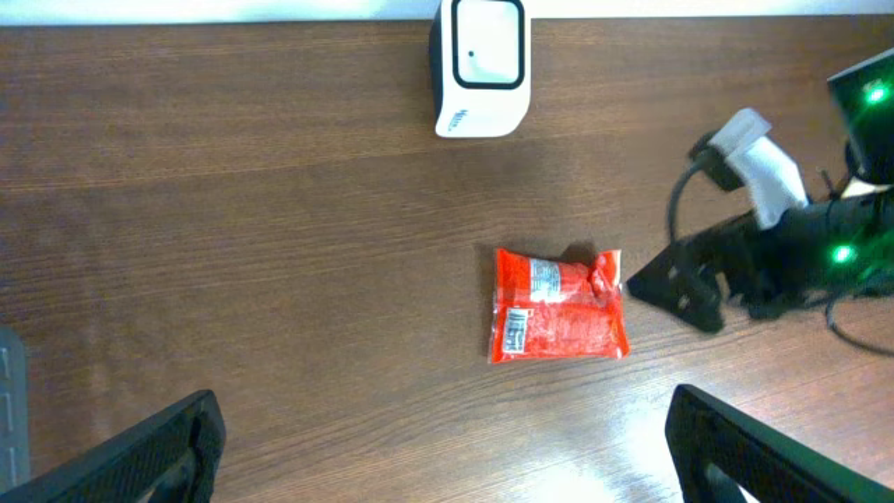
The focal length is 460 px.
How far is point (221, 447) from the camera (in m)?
0.10
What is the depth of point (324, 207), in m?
0.44
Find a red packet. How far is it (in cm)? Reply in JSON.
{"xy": [556, 299], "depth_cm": 44.8}
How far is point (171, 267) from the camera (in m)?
0.40
